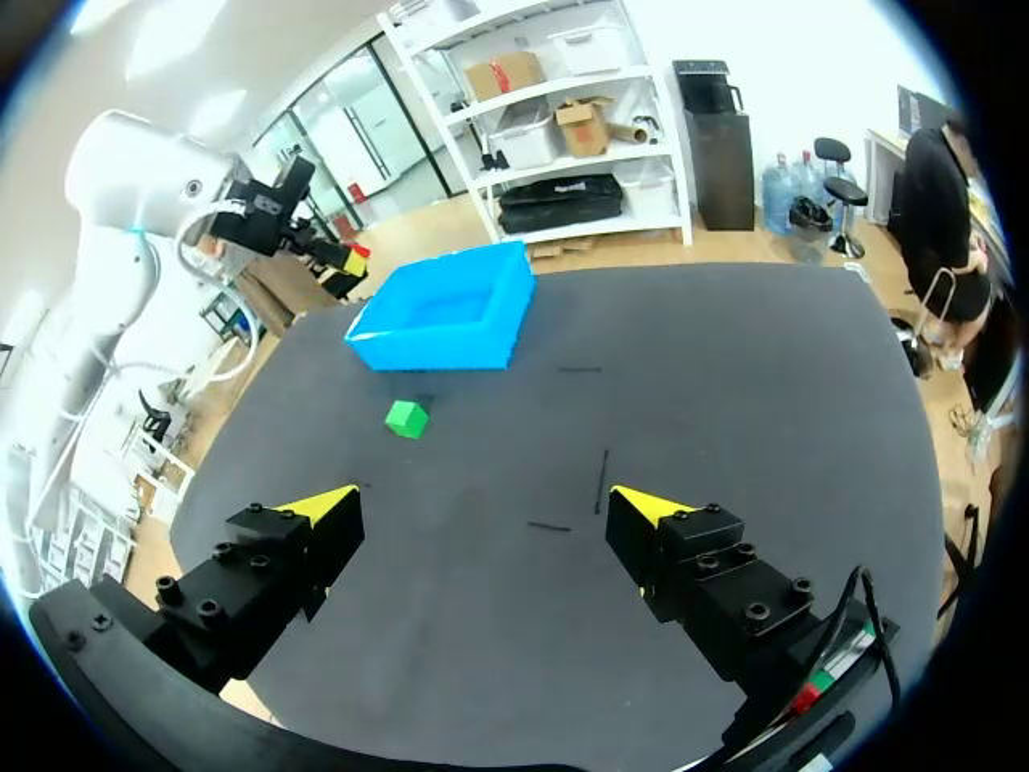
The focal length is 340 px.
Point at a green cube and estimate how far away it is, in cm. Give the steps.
Location: (409, 418)
Endpoints: (390, 410), (426, 428)
Size in pixels = sqrt((426 - 390)^2 + (428 - 410)^2) = 40 px
Real size: about 4.6 cm
Depth = focal length * real size / size in pixels = 340 * 4.6 / 40 = 39.1 cm
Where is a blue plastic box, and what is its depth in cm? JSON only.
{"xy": [447, 312], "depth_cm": 50.6}
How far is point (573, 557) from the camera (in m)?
0.23
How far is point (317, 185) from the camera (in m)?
3.41
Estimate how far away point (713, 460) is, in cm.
23.0
